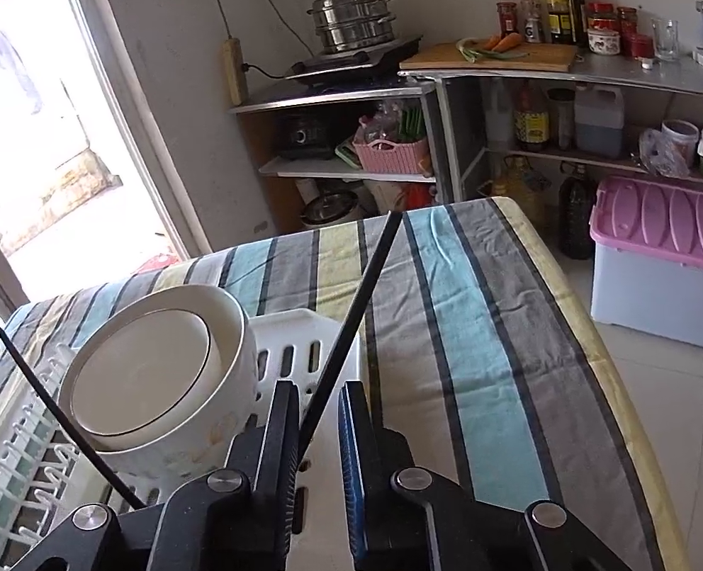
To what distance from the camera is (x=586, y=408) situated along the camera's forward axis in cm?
25.7

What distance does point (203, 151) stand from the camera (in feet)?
4.48

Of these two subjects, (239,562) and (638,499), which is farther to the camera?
(638,499)

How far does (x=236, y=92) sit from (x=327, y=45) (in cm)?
35.5

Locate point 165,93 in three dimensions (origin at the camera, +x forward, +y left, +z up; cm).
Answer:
(119.0, 57.4, 61.0)

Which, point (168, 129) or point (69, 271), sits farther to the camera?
point (69, 271)

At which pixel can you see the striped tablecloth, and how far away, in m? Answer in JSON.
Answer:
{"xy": [495, 342], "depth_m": 0.323}

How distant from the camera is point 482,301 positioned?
36.2 cm

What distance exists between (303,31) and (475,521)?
1.82 meters

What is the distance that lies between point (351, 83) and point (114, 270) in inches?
67.87

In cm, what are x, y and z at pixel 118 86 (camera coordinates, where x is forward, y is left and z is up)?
(112.9, 72.0, 63.5)

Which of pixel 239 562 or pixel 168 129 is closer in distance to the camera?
pixel 239 562

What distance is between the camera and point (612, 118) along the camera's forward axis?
1058 mm

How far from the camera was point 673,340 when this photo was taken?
40.56 inches

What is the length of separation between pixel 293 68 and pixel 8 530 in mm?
1304

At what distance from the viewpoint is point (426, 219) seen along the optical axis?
0.48 meters

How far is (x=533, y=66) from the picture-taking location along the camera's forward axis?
850mm

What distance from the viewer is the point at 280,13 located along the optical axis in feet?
4.74
